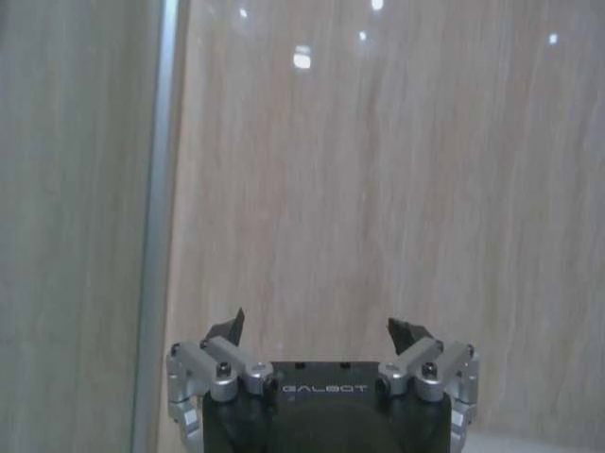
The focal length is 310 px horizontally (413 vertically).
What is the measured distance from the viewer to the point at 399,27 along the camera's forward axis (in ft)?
1.33

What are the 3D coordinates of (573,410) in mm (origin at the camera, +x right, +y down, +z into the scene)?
(324, 161, 370)

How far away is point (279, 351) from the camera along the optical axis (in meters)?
0.40

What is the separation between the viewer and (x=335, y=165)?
403 millimetres

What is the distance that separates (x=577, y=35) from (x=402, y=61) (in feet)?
0.79

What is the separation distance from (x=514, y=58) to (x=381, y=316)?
31.7 centimetres

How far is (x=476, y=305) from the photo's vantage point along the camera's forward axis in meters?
0.40

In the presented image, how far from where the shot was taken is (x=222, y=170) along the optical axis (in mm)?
401

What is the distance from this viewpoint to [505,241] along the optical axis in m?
0.40

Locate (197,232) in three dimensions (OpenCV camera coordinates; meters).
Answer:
(-0.141, 0.000, 0.402)

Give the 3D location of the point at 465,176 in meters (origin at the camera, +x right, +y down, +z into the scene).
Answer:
(0.213, -0.056, 0.407)

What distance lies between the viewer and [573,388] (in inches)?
14.78

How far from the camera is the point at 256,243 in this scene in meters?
0.40

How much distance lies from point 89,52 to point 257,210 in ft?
0.69

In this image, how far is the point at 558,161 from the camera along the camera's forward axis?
40.5 centimetres

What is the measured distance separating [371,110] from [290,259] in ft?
0.59

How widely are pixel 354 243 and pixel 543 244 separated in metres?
0.25

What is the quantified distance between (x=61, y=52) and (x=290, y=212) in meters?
0.26
